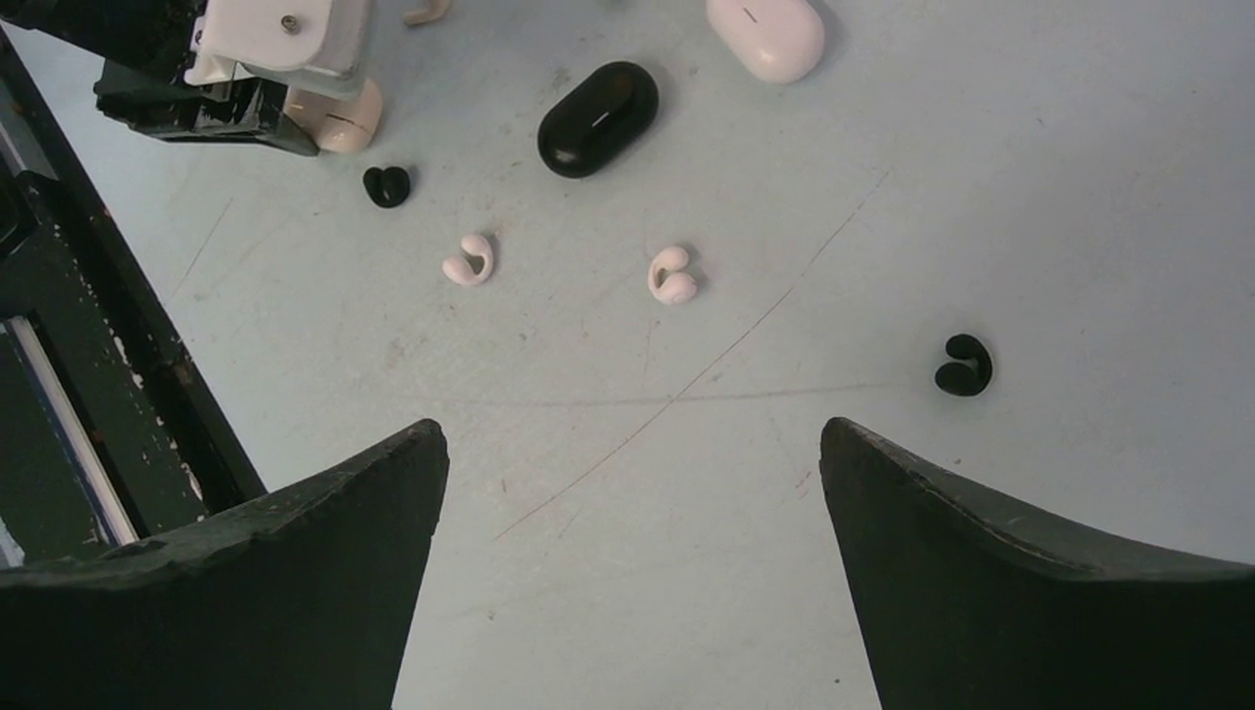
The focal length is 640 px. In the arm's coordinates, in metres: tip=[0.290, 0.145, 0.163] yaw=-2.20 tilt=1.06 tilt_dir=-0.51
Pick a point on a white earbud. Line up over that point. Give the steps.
White earbud: pixel (672, 287)
Where the gripper would land: (701, 445)
Offset right in the image ≈ -0.011 m
Offset up in the image ≈ 0.074 m
Image right, in the arm's axes = (cos(yaw), sin(yaw)) = (cos(-2.20), sin(-2.20)) = (-0.589, -0.808)
Image up, in the arm's axes = (-sin(yaw), cos(yaw)) = (0.808, -0.589)
Move = offset right × image right + offset up × image up = -0.011 × (-0.589, -0.808) + 0.074 × (0.808, -0.589) = (0.066, -0.035) m
Target = tip + move = (0.290, 0.145) + (0.066, -0.035) = (0.356, 0.110) m
Distance to move = √(0.066² + (-0.035)²) = 0.075 m
Lined up before moving (within 0.02 m)? 0.075 ≥ 0.02, so no
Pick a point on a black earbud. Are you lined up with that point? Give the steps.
Black earbud: pixel (965, 376)
Where the gripper would land: (701, 445)
Offset right in the image ≈ 0.115 m
Offset up in the image ≈ 0.028 m
Image right, in the arm's axes = (cos(yaw), sin(yaw)) = (cos(-2.20), sin(-2.20)) = (-0.589, -0.808)
Image up, in the arm's axes = (-sin(yaw), cos(yaw)) = (0.808, -0.589)
Move = offset right × image right + offset up × image up = 0.115 × (-0.589, -0.808) + 0.028 × (0.808, -0.589) = (-0.045, -0.109) m
Target = tip + move = (0.290, 0.145) + (-0.045, -0.109) = (0.245, 0.036) m
Distance to move = √((-0.045)² + (-0.109)²) = 0.118 m
Lined up (within 0.02 m)? 0.118 ≥ 0.02, so no
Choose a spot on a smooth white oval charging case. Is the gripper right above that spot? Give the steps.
Smooth white oval charging case: pixel (768, 30)
Where the gripper would land: (701, 445)
Offset right in the image ≈ 0.039 m
Offset up in the image ≈ 0.191 m
Image right, in the arm's axes = (cos(yaw), sin(yaw)) = (cos(-2.20), sin(-2.20)) = (-0.589, -0.808)
Image up, in the arm's axes = (-sin(yaw), cos(yaw)) = (0.808, -0.589)
Move = offset right × image right + offset up × image up = 0.039 × (-0.589, -0.808) + 0.191 × (0.808, -0.589) = (0.131, -0.144) m
Target = tip + move = (0.290, 0.145) + (0.131, -0.144) = (0.421, 0.001) m
Distance to move = √(0.131² + (-0.144)²) = 0.195 m
Lined up (within 0.02 m)? 0.195 ≥ 0.02, so no
